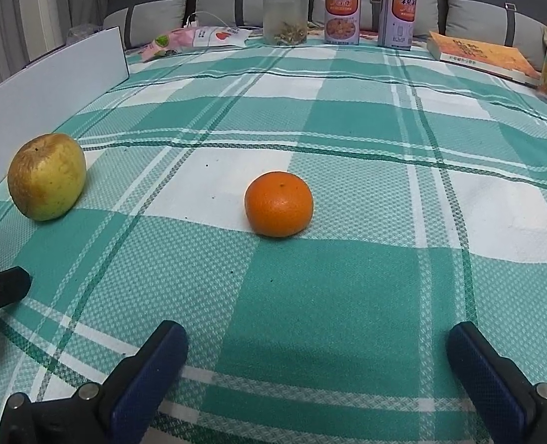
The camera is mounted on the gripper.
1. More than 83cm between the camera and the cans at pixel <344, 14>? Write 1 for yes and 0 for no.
0
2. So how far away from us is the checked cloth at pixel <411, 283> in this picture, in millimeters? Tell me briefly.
The checked cloth at pixel <411, 283> sits 119mm from the camera.
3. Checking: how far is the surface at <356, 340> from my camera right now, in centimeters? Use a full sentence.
Along the camera's viewing axis, the surface at <356, 340> is 10.4cm out.
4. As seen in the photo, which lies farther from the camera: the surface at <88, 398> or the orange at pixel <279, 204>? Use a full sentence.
Of the surface at <88, 398> and the orange at pixel <279, 204>, the one farther from the camera is the orange at pixel <279, 204>.
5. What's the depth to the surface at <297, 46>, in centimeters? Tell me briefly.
The depth of the surface at <297, 46> is 47.0cm.
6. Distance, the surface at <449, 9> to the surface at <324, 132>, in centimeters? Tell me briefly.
Straight-line distance, the surface at <449, 9> to the surface at <324, 132>: 133.8cm.
